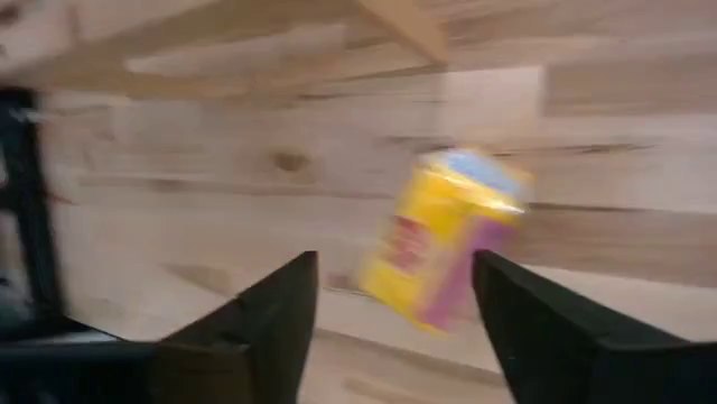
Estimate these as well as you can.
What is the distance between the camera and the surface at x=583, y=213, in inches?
9.1 inches

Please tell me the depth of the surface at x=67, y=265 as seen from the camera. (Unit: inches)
21.4 inches

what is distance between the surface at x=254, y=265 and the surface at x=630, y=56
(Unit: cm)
34.2 centimeters

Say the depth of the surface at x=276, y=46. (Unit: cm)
31.2 centimeters

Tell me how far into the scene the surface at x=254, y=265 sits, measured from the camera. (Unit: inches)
14.5 inches

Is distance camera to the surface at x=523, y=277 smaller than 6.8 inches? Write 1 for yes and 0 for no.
1

